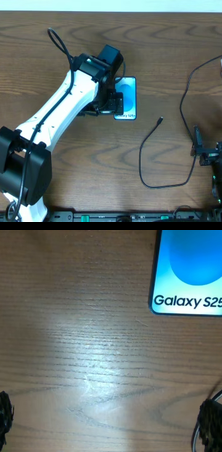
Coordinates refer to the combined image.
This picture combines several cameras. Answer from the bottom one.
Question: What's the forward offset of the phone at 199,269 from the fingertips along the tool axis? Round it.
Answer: 10 cm from the fingertips.

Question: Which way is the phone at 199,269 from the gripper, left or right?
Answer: My answer: right.

